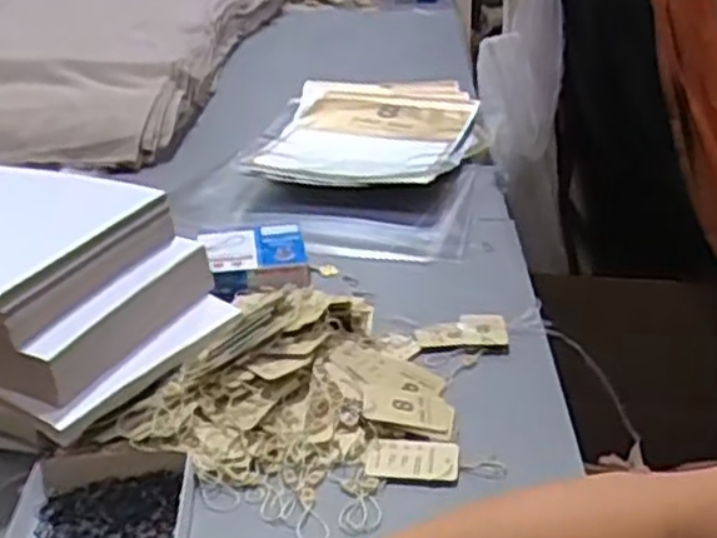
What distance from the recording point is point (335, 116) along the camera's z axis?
1257 millimetres

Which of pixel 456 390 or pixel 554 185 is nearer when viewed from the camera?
pixel 456 390

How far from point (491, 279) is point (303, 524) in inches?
16.25

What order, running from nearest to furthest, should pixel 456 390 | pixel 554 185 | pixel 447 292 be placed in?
pixel 456 390 < pixel 447 292 < pixel 554 185

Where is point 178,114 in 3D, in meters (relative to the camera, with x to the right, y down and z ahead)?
(-0.254, -0.218, 1.243)

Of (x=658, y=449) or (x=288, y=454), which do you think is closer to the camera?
(x=288, y=454)

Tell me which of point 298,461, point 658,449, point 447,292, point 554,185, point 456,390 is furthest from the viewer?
point 658,449

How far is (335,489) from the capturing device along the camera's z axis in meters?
0.60

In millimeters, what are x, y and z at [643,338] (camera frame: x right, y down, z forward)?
(387, 94, 1201)

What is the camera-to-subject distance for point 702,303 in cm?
117.7

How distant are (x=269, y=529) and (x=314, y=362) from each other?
0.15 metres

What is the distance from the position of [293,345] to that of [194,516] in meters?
0.16

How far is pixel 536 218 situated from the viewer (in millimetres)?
1158

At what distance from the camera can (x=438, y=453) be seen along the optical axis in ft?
2.06

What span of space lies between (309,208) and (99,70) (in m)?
0.44

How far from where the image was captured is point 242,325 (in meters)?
0.69

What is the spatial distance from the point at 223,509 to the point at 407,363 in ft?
0.67

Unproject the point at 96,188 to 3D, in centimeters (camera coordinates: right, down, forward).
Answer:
(-22.5, -7.0, 76.1)

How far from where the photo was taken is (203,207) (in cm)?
111.1

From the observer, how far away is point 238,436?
24.99 inches

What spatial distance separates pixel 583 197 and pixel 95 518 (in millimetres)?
850

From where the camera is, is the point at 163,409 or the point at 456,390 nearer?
the point at 163,409

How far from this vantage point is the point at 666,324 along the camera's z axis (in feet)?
3.92
